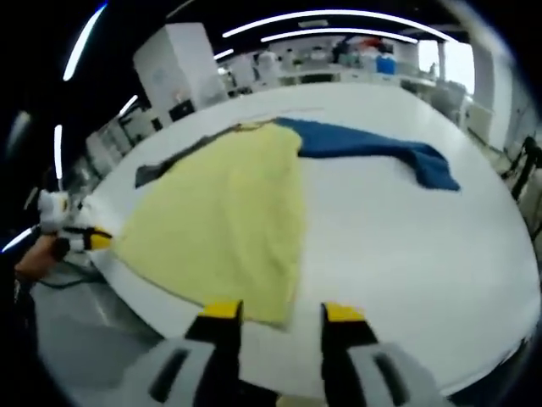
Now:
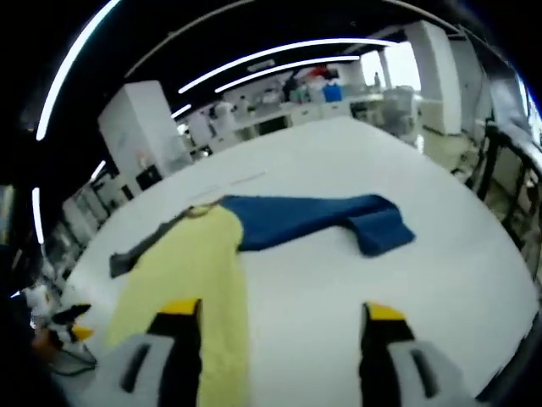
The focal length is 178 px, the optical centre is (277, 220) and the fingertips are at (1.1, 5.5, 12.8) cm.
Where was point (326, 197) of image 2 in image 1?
[383, 135]
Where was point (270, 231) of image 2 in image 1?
[330, 146]
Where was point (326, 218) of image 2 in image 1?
[386, 147]
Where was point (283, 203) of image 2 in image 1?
[342, 130]
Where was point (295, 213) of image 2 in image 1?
[355, 138]
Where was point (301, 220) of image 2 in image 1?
[362, 143]
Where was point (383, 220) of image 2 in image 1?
[436, 164]
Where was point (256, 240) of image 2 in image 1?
[315, 150]
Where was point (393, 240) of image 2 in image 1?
[443, 183]
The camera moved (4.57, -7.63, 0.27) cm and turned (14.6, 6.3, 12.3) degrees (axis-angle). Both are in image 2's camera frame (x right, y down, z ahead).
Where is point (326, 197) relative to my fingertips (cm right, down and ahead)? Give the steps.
Match in image 1: (383, 135)
Lens distortion: too large to triangulate
Estimated depth ≈ 31.0 cm
Right of the camera ≈ 8.7 cm
Down from the camera ≈ -4.0 cm
Offset = (right, down, depth) - fingertips = (8.7, -4.0, 31.0) - (1.1, 5.5, 12.8) = (7.6, -9.5, 18.2) cm
Would the fingertips close on that exact spot? no
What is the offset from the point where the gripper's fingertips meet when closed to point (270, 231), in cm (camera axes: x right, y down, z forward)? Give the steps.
Match in image 1: (330, 146)
Lens distortion: too large to triangulate
Estimated depth ≈ 27.3 cm
Right of the camera = (x - centre x) × depth / focal length = (270 - 277) × 27.3 / 178 = -1.1 cm
Down from the camera = (y - centre y) × depth / focal length = (231 - 220) × 27.3 / 178 = 1.7 cm
Offset = (right, down, depth) - fingertips = (-1.1, 1.7, 27.3) - (1.1, 5.5, 12.8) = (-2.2, -3.8, 14.5) cm
Would the fingertips close on that exact spot? no
